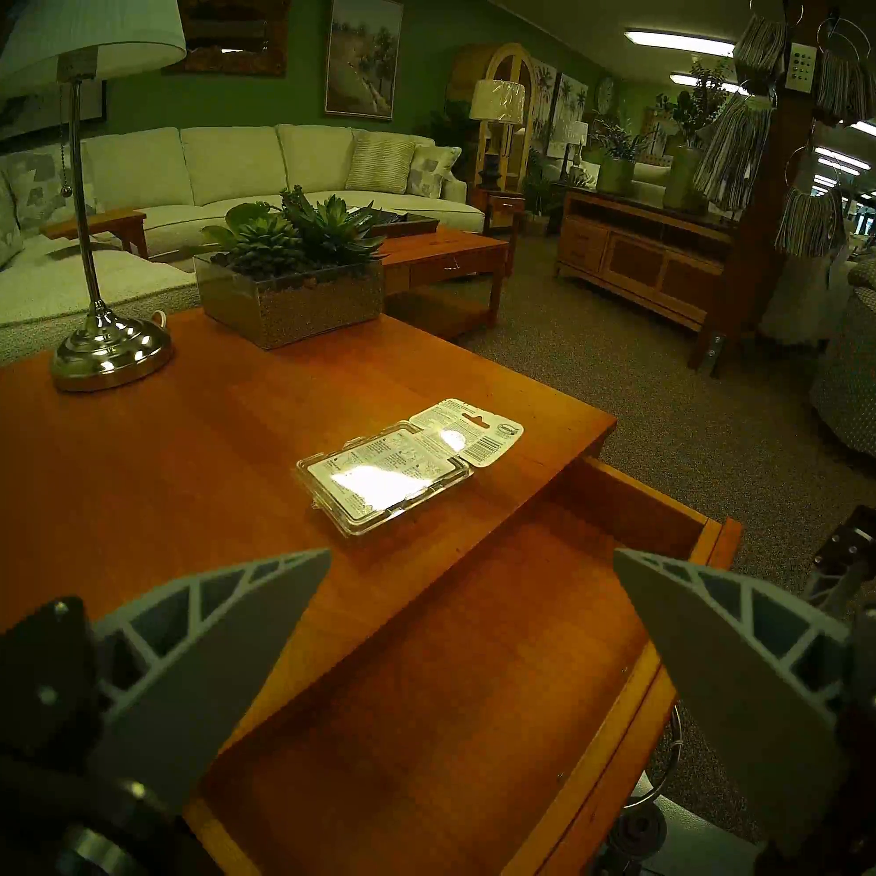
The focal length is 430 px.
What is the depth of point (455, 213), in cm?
253.1
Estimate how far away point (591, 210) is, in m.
2.922
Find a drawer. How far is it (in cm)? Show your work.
Pixel: (583, 241)
Opposite edges: (575, 266), (588, 222)
Size in the image = √((588 - 575)² + (266 - 222)²) = 46 px
True size ≈ 32.1 cm
Depth = focal length × true size / size in the image = 430 × 32.1 / 46 = 300.1 cm
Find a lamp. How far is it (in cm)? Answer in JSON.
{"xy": [132, 351], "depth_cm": 44.0}
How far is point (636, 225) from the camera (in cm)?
264.9
